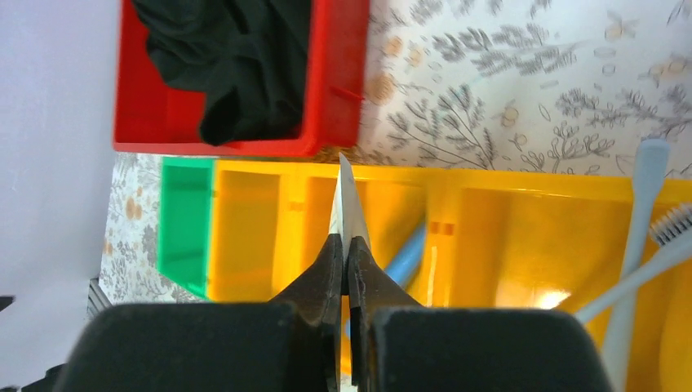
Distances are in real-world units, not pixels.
| the spot at pixel (142, 63) → the spot at pixel (19, 165) length | 14.6 in |
| viewer distance to the spot at pixel (142, 99) | 21.7 in |
| depth difference (the spot at pixel (92, 59) farther than the spot at pixel (577, 211)) | 18.9 in |
| the spot at pixel (19, 165) range from camera | 26.6 in |
| more distant: the spot at pixel (142, 63) or the spot at pixel (293, 137) | the spot at pixel (142, 63) |
